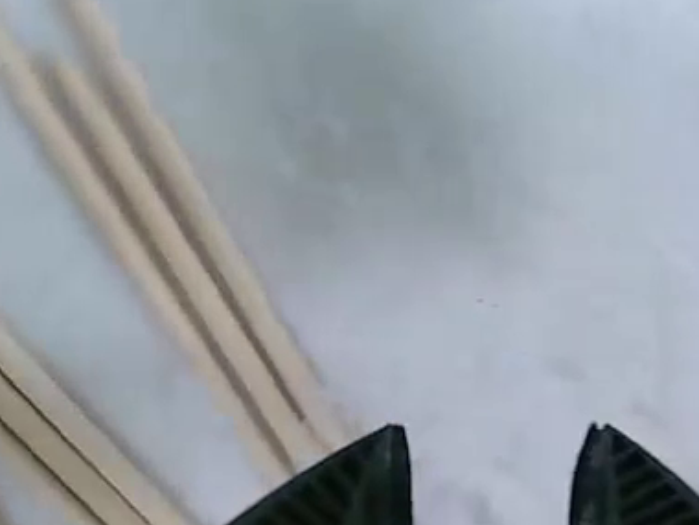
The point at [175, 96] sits 0.176 m from the camera.
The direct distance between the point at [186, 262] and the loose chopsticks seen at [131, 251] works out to 0.011 m.
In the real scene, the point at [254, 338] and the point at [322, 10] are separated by 0.068 m, point to point.
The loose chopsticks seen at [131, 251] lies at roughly 0.173 m from the camera.
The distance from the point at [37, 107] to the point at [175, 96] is 0.026 m.
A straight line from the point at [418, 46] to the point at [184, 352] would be 0.079 m long.
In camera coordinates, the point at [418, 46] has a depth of 0.176 m.
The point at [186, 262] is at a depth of 0.174 m.
